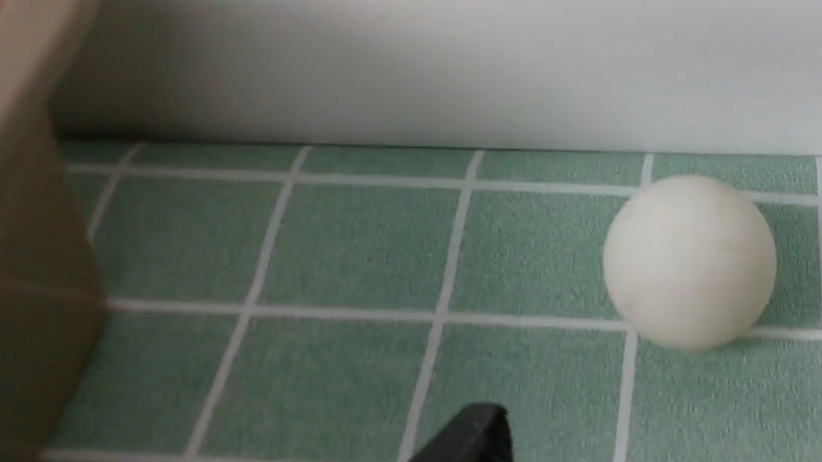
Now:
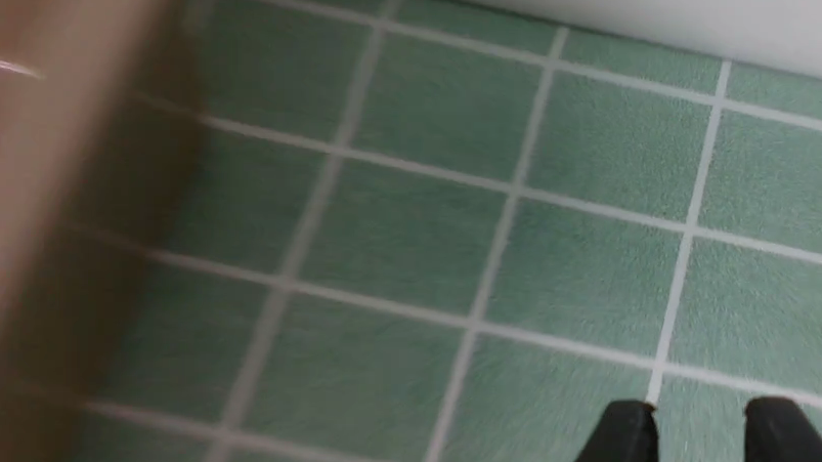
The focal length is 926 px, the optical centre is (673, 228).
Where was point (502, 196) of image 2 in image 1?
[425, 326]
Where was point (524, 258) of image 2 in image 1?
[455, 388]
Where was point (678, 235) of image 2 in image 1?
[621, 334]
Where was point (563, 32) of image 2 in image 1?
[479, 154]
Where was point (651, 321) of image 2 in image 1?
[602, 433]
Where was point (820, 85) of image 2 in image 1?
[749, 160]
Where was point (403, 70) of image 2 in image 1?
[311, 218]
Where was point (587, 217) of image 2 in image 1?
[519, 333]
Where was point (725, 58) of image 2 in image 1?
[647, 152]
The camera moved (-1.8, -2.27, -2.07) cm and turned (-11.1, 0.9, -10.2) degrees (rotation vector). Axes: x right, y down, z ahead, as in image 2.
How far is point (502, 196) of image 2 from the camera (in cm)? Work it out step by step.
In image 1: (425, 326)
Lens distortion: small
Corrected for the turn = (425, 326) rotated by (11.1, -0.9, 10.2) degrees = (411, 100)
Disparity in y = 100 − 196 = -96 px
Pixels from centre = 100 − 228 = -128 px
Depth = (focal length × move down − pixels from centre × move ahead) ÷ disparity = (926 × (-2.27) − (-128) × (-2.07)) ÷ (-96) = (-2102.02 − 264.96) ÷ (-96) = -2366.98 ÷ (-96) = 24.7 cm
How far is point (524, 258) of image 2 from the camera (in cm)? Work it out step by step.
In image 1: (455, 388)
Lens distortion: small
Corrected for the turn = (455, 388) rotated by (11.1, -0.9, 10.2) degrees = (433, 166)
Disparity in y = 166 − 258 = -92 px
Pixels from centre = 166 − 228 = -62 px
Depth = (focal length × move down − pixels from centre × move ahead) ÷ disparity = (926 × (-2.27) − (-62) × (-2.07)) ÷ (-92) = (-2102.02 − 128.34) ÷ (-92) = -2230.36 ÷ (-92) = 24.2 cm
